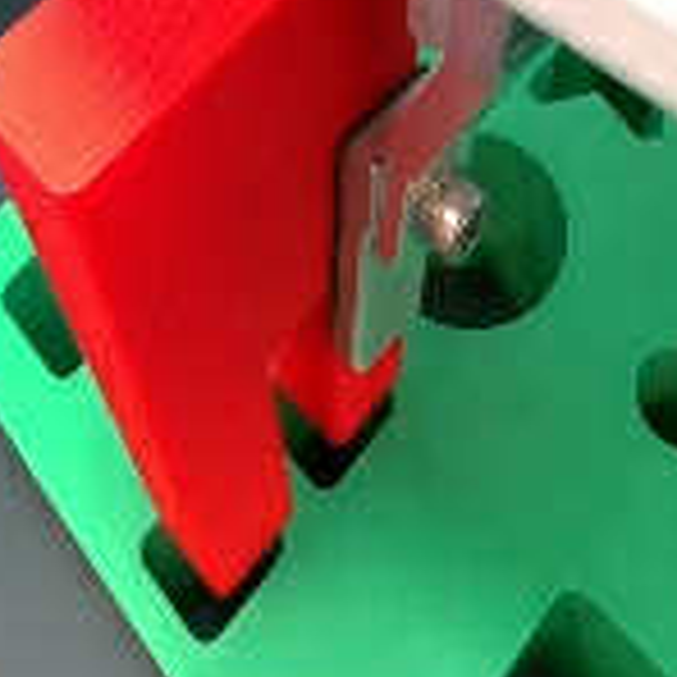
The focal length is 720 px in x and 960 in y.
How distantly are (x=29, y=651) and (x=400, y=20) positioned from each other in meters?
0.174

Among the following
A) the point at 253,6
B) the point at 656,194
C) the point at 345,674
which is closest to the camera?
the point at 253,6

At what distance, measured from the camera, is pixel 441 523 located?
16.5cm

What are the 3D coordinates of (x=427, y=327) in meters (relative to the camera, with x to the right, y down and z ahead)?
(0.023, -0.002, 0.187)

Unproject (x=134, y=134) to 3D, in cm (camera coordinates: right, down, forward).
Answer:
(-2.5, -1.9, 8.8)

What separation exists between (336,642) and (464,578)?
0.100 feet

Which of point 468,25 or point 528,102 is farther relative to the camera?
point 528,102

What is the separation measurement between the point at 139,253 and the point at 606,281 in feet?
0.441

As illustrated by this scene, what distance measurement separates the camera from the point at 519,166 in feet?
0.705

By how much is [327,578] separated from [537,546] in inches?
1.87

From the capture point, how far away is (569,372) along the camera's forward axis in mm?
180

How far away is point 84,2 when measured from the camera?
0.315 ft

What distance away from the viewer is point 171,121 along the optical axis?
0.091 m

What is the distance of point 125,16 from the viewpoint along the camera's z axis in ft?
0.311

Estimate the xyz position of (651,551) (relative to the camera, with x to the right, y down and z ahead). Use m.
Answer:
(0.069, 0.035, 0.161)

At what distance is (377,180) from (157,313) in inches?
1.58

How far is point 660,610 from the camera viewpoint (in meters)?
0.155

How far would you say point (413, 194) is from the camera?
0.122 meters

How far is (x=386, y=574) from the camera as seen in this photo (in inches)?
6.32

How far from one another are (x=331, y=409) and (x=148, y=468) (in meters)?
0.047

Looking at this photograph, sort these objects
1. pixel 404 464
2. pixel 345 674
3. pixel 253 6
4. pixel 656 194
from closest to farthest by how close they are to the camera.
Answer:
pixel 253 6, pixel 345 674, pixel 404 464, pixel 656 194

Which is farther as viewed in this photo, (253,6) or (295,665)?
(295,665)

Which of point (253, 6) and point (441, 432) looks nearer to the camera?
point (253, 6)
